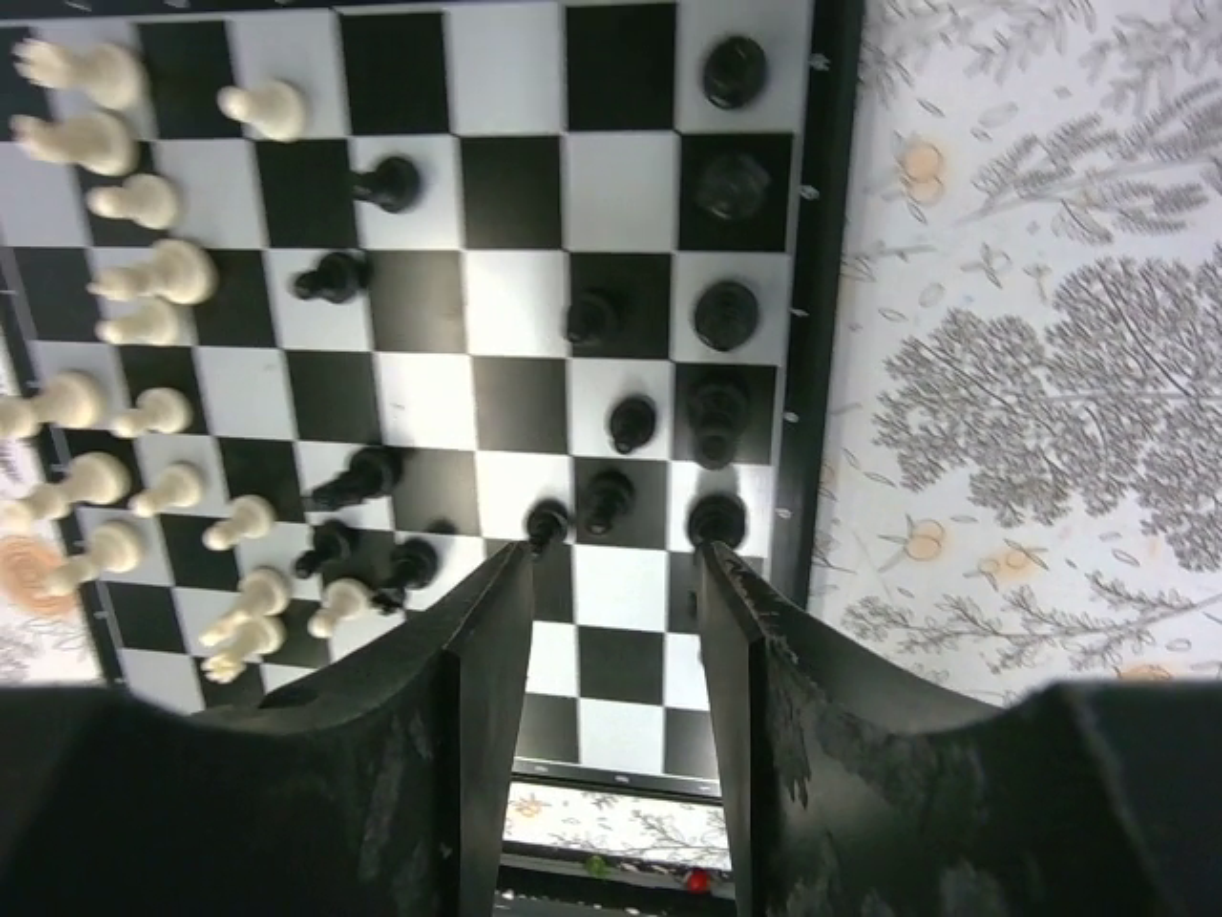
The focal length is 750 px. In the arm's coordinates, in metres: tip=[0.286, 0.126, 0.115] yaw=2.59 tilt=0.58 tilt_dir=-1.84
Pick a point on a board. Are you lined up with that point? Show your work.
Board: pixel (558, 125)
Spot straight below the gripper: (664, 440)
Gap right in the picture: about -0.030 m
Gap up in the picture: about 0.091 m
Picture right, in the arm's axes = (cos(yaw), sin(yaw)) = (cos(2.59), sin(2.59)) = (-0.852, 0.524)
Picture up, in the arm's axes = (-sin(yaw), cos(yaw)) = (-0.524, -0.852)
Move = gap right * picture right + gap up * picture up = -0.030 * (-0.852, 0.524) + 0.091 * (-0.524, -0.852) = (-0.022, -0.093) m
Goal = tip + move = (0.286, 0.126) + (-0.022, -0.093) = (0.264, 0.033) m
Distance to move = sqrt((-0.022)^2 + (-0.093)^2) = 0.096 m
Lined up (within 0.02 m)? 0.096 >= 0.02, so no
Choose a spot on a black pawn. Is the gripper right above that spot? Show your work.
Black pawn: pixel (392, 182)
Spot straight below the gripper: (664, 440)
Gap right in the picture: about -0.075 m
Gap up in the picture: about 0.076 m
Picture right, in the arm's axes = (cos(yaw), sin(yaw)) = (cos(2.59), sin(2.59)) = (-0.852, 0.524)
Picture up, in the arm's axes = (-sin(yaw), cos(yaw)) = (-0.524, -0.852)
Move = gap right * picture right + gap up * picture up = -0.075 * (-0.852, 0.524) + 0.076 * (-0.524, -0.852) = (0.024, -0.104) m
Goal = tip + move = (0.286, 0.126) + (0.024, -0.104) = (0.310, 0.022) m
Distance to move = sqrt(0.024^2 + (-0.104)^2) = 0.107 m
Lined up (within 0.02 m)? 0.107 >= 0.02, so no
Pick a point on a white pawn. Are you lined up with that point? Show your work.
White pawn: pixel (273, 106)
Spot straight below the gripper: (664, 440)
Gap right in the picture: about -0.108 m
Gap up in the picture: about 0.097 m
Picture right, in the arm's axes = (cos(yaw), sin(yaw)) = (cos(2.59), sin(2.59)) = (-0.852, 0.524)
Picture up, in the arm's axes = (-sin(yaw), cos(yaw)) = (-0.524, -0.852)
Move = gap right * picture right + gap up * picture up = -0.108 * (-0.852, 0.524) + 0.097 * (-0.524, -0.852) = (0.041, -0.139) m
Goal = tip + move = (0.286, 0.126) + (0.041, -0.139) = (0.327, -0.013) m
Distance to move = sqrt(0.041^2 + (-0.139)^2) = 0.145 m
Lined up (within 0.02 m)? 0.145 >= 0.02, so no
